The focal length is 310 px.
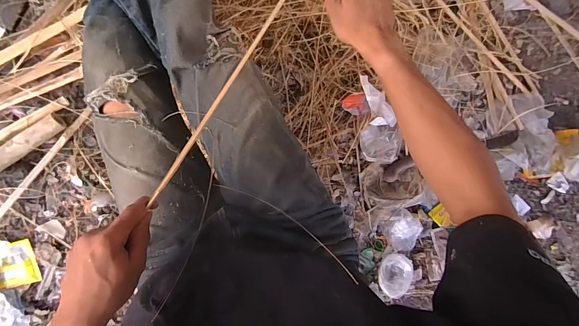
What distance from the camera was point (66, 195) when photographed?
28.80 inches

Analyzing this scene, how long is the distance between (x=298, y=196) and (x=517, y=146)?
0.744 m

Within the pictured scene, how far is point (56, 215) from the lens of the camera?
0.735 metres

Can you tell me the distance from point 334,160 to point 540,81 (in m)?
0.645

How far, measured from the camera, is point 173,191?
0.500 metres

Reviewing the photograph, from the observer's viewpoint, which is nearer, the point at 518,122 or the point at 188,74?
the point at 188,74

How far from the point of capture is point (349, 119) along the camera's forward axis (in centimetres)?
83.7

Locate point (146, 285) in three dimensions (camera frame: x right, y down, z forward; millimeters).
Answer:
(-207, 177, 453)

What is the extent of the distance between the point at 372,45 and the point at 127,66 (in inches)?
14.93

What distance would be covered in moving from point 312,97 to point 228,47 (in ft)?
1.183

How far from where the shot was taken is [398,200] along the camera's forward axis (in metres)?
0.843

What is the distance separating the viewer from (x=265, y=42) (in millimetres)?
788

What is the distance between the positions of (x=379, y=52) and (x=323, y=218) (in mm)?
253

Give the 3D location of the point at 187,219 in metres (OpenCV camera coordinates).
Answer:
(-0.162, 0.090, 0.501)

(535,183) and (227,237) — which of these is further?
(535,183)

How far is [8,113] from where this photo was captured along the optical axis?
68.7cm

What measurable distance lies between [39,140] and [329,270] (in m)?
0.685

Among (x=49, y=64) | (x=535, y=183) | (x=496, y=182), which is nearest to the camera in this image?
(x=496, y=182)

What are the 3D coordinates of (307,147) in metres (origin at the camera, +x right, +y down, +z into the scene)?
(0.048, -0.041, 0.828)

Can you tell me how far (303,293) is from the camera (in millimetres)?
400

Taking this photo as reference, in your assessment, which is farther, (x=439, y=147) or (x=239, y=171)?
(x=239, y=171)

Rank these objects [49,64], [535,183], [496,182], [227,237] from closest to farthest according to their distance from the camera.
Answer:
[496,182] < [227,237] < [49,64] < [535,183]

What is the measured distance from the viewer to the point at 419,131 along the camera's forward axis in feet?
1.362
